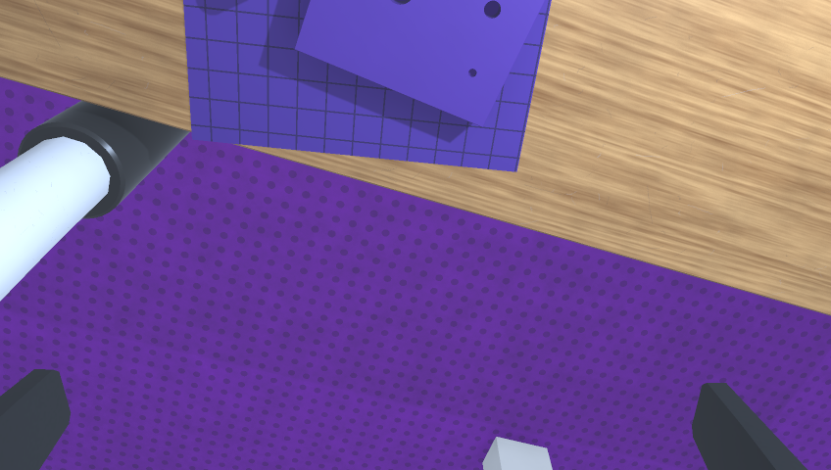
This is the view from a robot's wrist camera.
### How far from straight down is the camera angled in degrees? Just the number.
28

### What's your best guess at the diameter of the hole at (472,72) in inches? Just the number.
0.3

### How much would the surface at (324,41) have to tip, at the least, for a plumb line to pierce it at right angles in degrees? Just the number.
0

